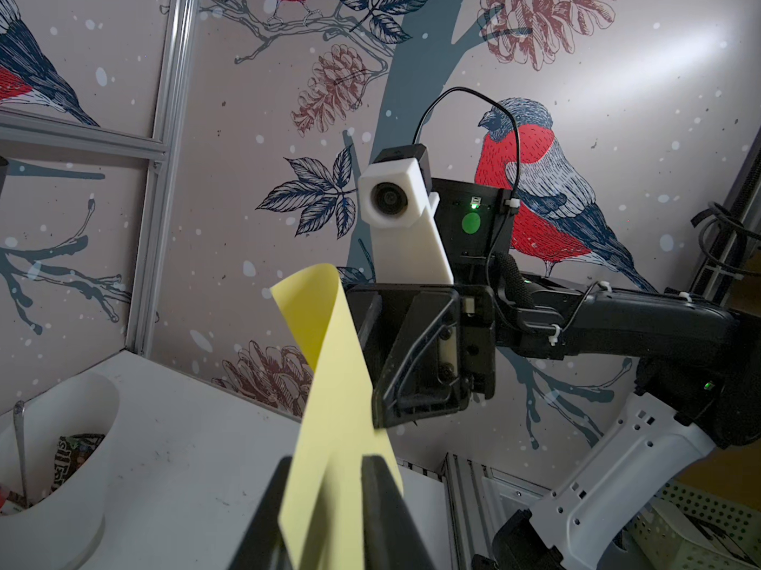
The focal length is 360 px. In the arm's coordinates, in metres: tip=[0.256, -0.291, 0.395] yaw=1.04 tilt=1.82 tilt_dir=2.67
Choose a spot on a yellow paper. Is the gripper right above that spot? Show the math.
Yellow paper: at (320, 511)
Where the gripper would land: (338, 470)
Offset right in the image: about -0.005 m
Offset up in the image: about -0.019 m
Image right, in the arm's axes = (cos(yaw), sin(yaw)) = (cos(1.04), sin(1.04)) = (0.506, 0.862)
Image up, in the arm's axes = (-sin(yaw), cos(yaw)) = (-0.862, 0.506)
Move = offset right * image right + offset up * image up = -0.005 * (0.506, 0.862) + (-0.019) * (-0.862, 0.506) = (0.014, -0.014) m
New position = tip + move = (0.256, -0.291) + (0.014, -0.014) = (0.270, -0.305) m
Length of the move = sqrt(0.014^2 + (-0.014)^2) = 0.01980 m
Lined up (within 0.02 m)? 0.01980 < 0.02, so yes
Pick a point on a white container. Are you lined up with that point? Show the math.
White container: at (25, 545)
Where the gripper would land: (338, 470)
Offset right in the image: about -0.232 m
Offset up in the image: about 0.196 m (as if seen from straight overhead; perspective puts the point's pixel below the landing spot)
Image right, in the arm's axes = (cos(yaw), sin(yaw)) = (cos(1.04), sin(1.04)) = (0.506, 0.862)
Image up, in the arm's axes = (-sin(yaw), cos(yaw)) = (-0.862, 0.506)
Move = offset right * image right + offset up * image up = -0.232 * (0.506, 0.862) + 0.196 * (-0.862, 0.506) = (-0.286, -0.101) m
New position = tip + move = (0.256, -0.291) + (-0.286, -0.101) = (-0.030, -0.392) m
Length of the move = sqrt((-0.286)^2 + (-0.101)^2) = 0.303 m
Lined up (within 0.02 m)? 0.303 >= 0.02, so no
